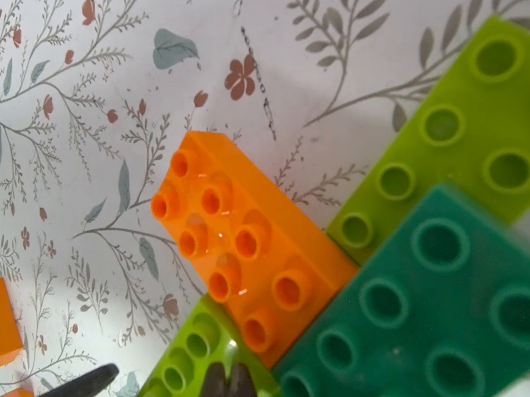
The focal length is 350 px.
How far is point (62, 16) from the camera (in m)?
0.237
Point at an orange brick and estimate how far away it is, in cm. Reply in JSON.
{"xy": [270, 266], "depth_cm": 8.7}
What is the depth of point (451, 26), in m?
0.101
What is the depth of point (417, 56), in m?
0.106
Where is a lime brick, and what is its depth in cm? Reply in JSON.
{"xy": [523, 105], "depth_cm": 6.9}
